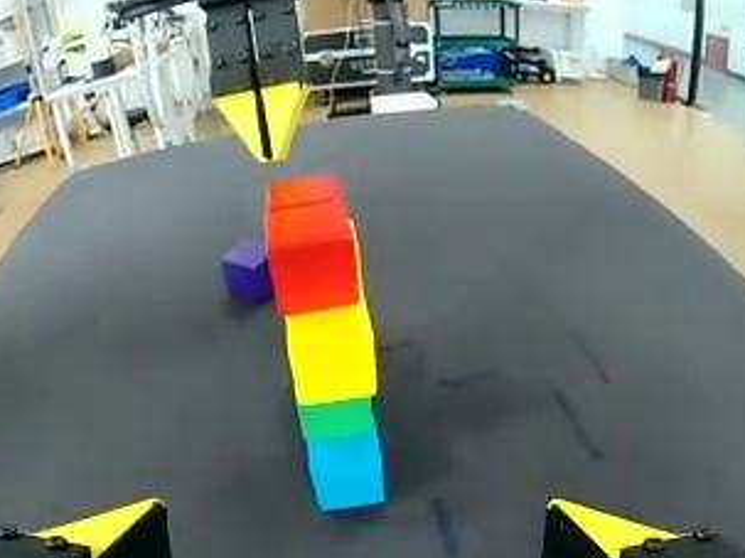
1. Verify: width of the yellow cube located at [328, 345] > 70 millimetres? (Y/N)
N
2. What depth does the camera see the small purple cube located at [247, 269] at? Use mm.
around 339 millimetres
3. Tell me the distance between the camera and the yellow cube located at [328, 345]. Use mm.
around 181 millimetres
